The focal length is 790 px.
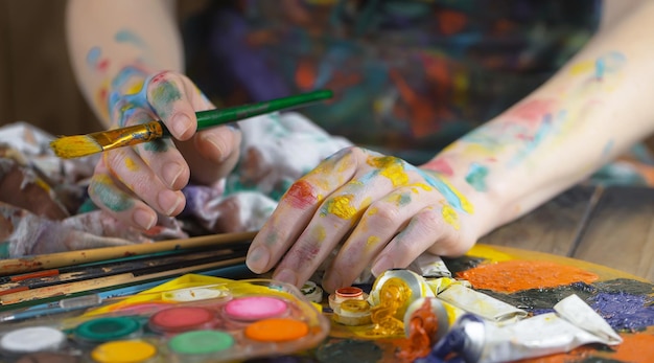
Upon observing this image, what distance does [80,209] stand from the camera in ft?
2.76

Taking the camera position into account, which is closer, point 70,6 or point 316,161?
point 316,161

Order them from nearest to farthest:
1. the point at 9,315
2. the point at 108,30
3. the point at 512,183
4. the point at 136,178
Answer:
the point at 9,315, the point at 136,178, the point at 512,183, the point at 108,30

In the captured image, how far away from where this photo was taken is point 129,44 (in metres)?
1.11

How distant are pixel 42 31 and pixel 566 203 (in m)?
1.29

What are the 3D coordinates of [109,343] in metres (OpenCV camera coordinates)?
(-0.14, 0.10, 0.51)

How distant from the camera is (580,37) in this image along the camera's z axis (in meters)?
1.23

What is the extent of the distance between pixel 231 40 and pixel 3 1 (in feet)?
2.37

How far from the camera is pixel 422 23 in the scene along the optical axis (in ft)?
4.05

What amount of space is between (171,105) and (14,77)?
125cm

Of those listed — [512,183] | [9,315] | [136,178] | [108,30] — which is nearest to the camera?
[9,315]

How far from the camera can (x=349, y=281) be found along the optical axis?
2.22ft

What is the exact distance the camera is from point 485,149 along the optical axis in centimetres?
91

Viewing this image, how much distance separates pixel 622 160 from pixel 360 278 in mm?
784

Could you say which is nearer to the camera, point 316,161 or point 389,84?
point 316,161

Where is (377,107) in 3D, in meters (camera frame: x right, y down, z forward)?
(0.08, -0.12, 1.25)

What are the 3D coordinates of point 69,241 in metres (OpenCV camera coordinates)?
(-0.25, 0.06, 0.76)

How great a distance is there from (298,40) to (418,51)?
0.20 metres

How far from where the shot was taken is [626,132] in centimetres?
100

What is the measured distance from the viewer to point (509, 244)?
0.87 metres

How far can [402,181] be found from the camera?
72 cm

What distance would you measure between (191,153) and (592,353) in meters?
0.44

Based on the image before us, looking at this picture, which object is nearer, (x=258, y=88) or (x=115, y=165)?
(x=115, y=165)
